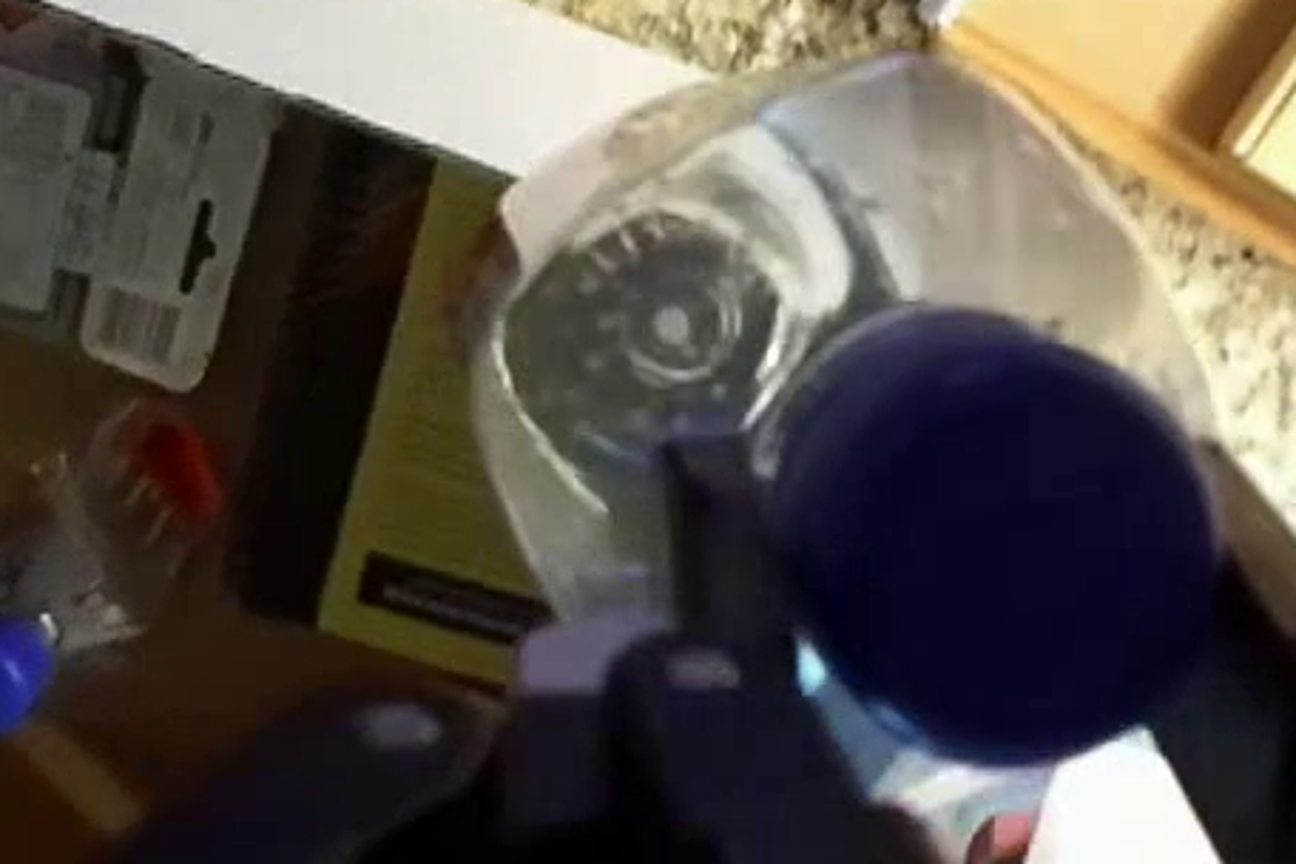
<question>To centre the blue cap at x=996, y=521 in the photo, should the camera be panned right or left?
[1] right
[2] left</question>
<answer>1</answer>
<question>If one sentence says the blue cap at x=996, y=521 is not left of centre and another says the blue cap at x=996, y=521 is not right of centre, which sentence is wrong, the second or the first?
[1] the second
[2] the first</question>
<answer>1</answer>
